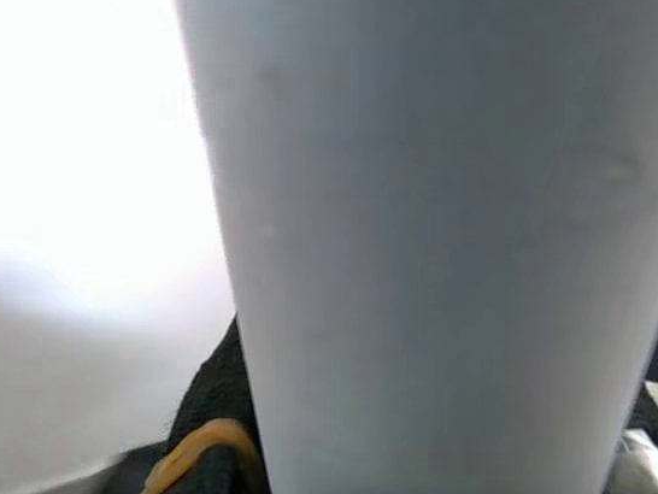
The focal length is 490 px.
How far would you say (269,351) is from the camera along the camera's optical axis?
61 mm

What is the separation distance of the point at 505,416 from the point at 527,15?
4.2 cm

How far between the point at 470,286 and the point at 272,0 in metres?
0.032

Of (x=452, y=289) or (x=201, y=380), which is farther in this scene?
(x=201, y=380)

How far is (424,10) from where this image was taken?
1.52 inches

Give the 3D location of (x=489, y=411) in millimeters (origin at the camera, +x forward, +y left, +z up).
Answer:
(55, -18, -19)

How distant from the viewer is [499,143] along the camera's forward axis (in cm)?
4.2

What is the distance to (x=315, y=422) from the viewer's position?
61 mm

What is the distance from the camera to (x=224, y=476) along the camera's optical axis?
0.066 m

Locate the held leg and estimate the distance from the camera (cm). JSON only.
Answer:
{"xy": [448, 250], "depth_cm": 4.7}

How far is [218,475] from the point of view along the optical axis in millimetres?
66

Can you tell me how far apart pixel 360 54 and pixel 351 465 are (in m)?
0.049

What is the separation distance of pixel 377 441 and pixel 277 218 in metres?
0.030

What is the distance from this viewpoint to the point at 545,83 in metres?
0.040

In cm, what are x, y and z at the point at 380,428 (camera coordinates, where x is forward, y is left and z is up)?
(5.8, -0.6, -2.2)

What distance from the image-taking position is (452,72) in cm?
4.0

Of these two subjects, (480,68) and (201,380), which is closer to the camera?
(480,68)
